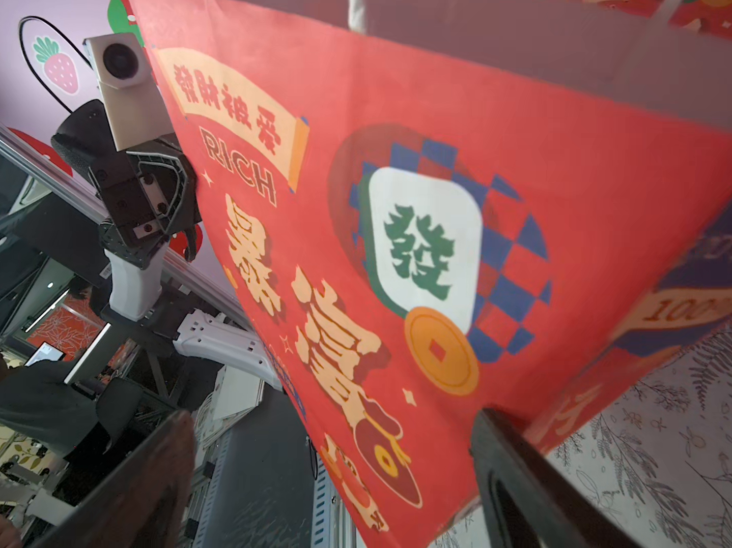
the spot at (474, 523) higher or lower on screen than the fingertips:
lower
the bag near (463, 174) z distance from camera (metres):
0.073
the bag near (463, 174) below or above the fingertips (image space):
above
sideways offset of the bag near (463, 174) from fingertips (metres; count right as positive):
0.028
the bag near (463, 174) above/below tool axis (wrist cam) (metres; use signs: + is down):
-0.067
